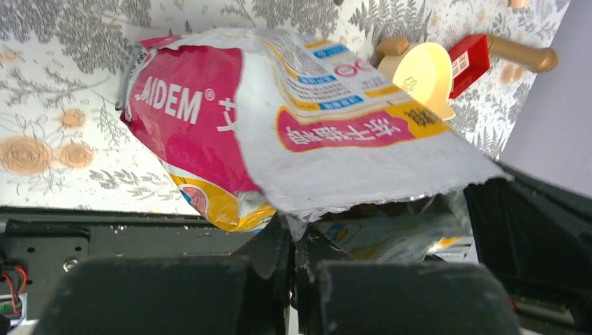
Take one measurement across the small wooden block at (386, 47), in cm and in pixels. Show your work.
Real size ≈ 5.0 cm
Edges: (375, 49), (409, 44)
Size in pixels = √((409 - 375)² + (49 - 44)²) = 34 px
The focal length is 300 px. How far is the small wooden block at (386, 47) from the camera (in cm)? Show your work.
Depth = focal length · real size / size in pixels = 300 · 5.0 / 34 = 44.1 cm
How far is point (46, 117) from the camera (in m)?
0.289
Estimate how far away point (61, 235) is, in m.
0.327
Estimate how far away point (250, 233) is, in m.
0.445
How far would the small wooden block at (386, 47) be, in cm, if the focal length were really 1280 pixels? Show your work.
Depth = focal length · real size / size in pixels = 1280 · 5.0 / 34 = 188.2 cm
